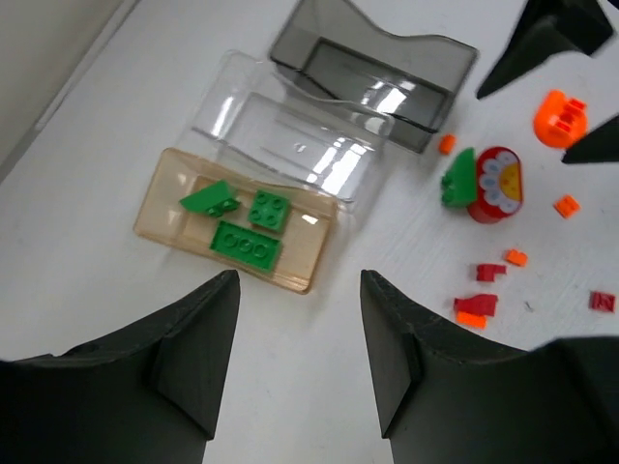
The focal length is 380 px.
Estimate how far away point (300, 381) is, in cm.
34.9
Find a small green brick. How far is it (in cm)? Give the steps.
Location: (269, 210)
Edges: (251, 205), (286, 216)
Size in the image = √((286 − 251)² + (216 − 205)²) = 37 px
Actual size ≈ 3.5 cm
Depth = focal length × actual size / size in the image = 380 × 3.5 / 37 = 35.9 cm
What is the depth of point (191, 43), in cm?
40.8
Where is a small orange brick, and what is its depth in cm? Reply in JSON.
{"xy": [568, 207], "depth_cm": 33.9}
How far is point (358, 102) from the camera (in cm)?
37.7
